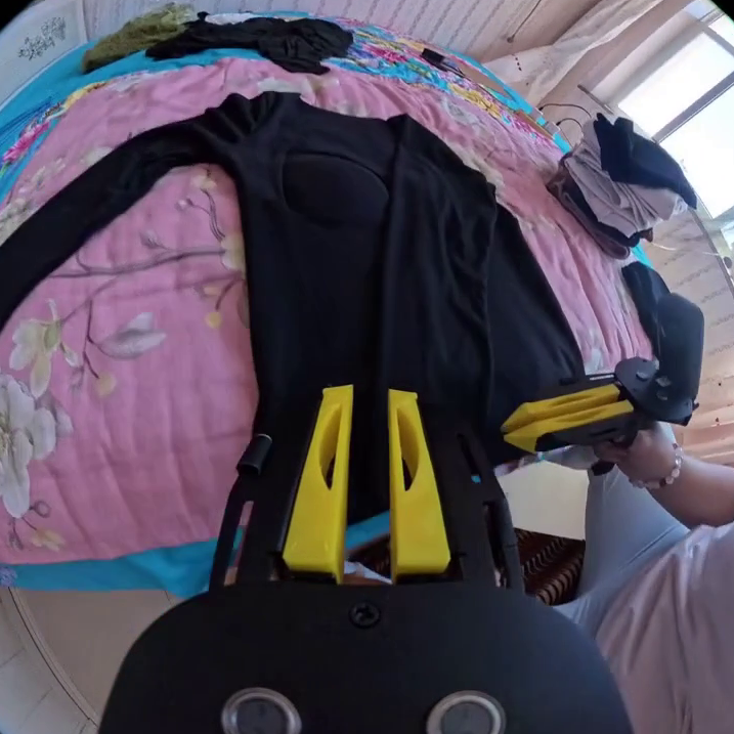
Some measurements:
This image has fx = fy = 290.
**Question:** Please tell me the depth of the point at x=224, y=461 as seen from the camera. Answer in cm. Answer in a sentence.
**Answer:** The point at x=224, y=461 lies at roughly 19.6 centimetres from the camera.

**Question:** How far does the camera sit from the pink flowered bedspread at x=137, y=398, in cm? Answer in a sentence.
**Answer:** The distance between the lens and the pink flowered bedspread at x=137, y=398 is 18.2 centimetres.

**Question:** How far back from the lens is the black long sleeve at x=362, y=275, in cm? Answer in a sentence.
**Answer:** The photo places the black long sleeve at x=362, y=275 at a depth of 27.2 centimetres.

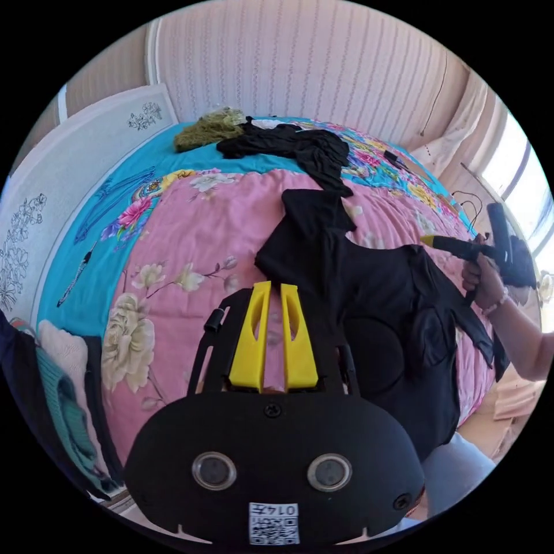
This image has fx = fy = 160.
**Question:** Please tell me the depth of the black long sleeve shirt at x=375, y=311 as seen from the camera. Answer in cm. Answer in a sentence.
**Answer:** The black long sleeve shirt at x=375, y=311 lies at roughly 27.6 centimetres from the camera.

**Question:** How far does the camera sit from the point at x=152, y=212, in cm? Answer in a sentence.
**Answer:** The distance between the lens and the point at x=152, y=212 is 36.1 centimetres.

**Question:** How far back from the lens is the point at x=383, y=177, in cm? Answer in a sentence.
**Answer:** The photo places the point at x=383, y=177 at a depth of 57.2 centimetres.

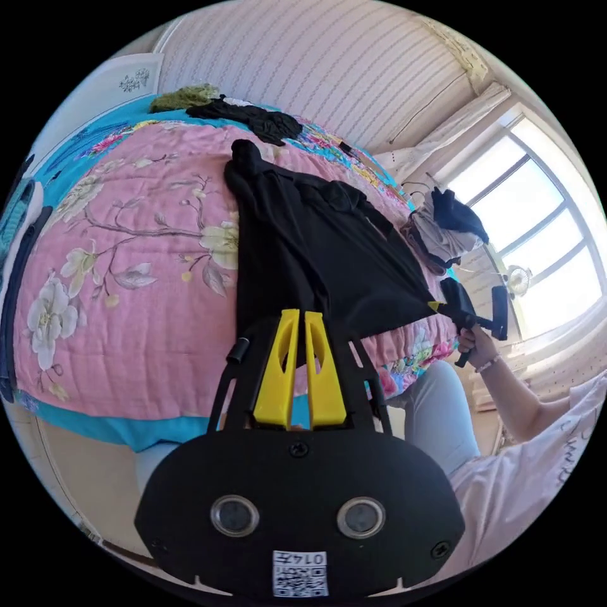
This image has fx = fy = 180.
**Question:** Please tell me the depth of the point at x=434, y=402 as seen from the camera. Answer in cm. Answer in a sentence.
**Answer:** The point at x=434, y=402 lies at roughly 38.9 centimetres from the camera.

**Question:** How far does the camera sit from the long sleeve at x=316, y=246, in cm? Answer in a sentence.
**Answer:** The distance between the lens and the long sleeve at x=316, y=246 is 33.5 centimetres.

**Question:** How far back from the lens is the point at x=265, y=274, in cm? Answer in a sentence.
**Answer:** The photo places the point at x=265, y=274 at a depth of 24.3 centimetres.

